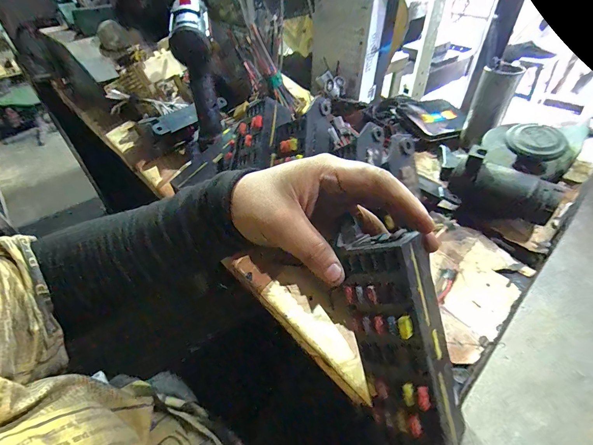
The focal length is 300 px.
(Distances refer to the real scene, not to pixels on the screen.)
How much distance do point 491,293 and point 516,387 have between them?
3.243 ft

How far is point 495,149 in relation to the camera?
39.3 centimetres

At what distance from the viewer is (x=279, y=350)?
0.510 metres

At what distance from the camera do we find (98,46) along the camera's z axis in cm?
62.9

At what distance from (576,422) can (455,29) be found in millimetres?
1716

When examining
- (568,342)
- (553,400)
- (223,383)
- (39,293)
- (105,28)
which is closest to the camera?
(39,293)

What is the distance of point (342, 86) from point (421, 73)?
1085 mm

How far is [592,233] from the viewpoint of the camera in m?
1.489

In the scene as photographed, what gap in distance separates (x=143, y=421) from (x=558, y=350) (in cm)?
139.1

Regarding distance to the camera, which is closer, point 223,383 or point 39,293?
point 39,293

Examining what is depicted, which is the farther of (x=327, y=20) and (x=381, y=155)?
(x=327, y=20)

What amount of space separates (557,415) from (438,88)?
1568mm

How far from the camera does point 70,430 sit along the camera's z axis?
0.632ft

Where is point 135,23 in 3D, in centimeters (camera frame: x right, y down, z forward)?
(-42.4, -52.3, 78.5)

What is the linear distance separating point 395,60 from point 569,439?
53.33 inches

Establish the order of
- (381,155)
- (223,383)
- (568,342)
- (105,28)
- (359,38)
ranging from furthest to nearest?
(568,342)
(105,28)
(359,38)
(223,383)
(381,155)

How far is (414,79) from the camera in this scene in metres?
1.431

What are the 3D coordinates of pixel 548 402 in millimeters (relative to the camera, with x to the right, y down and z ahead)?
(818, 583, 970)

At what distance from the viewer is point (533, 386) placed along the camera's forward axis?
100.3cm

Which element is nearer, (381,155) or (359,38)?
(381,155)

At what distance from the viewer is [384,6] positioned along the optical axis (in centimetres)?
50.9

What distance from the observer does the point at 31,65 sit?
850 mm

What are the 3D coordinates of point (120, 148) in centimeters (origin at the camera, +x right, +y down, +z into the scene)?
(-33.3, -14.0, 56.6)
